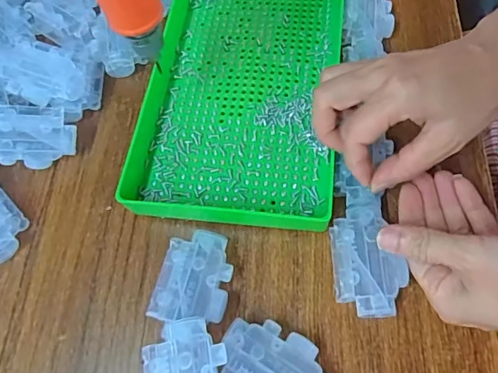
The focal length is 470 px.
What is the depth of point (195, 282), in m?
0.303
